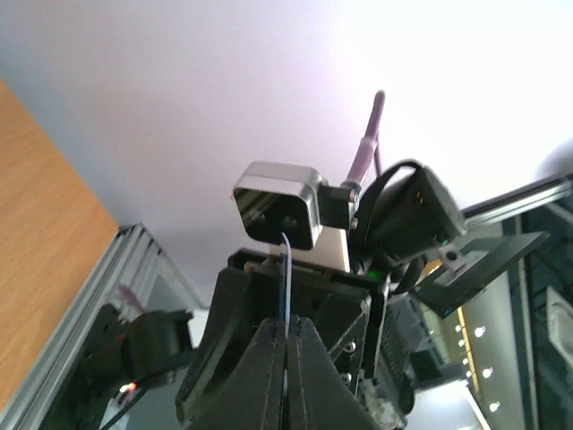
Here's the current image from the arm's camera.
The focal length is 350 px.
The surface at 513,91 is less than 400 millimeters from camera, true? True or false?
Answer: False.
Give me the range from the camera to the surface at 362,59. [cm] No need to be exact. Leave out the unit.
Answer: 59
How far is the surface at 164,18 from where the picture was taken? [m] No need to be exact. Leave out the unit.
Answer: 0.54
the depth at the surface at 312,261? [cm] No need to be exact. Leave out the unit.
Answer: 22
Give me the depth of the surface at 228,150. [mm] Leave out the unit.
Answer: 653
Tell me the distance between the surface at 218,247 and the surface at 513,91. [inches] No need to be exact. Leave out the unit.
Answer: 26
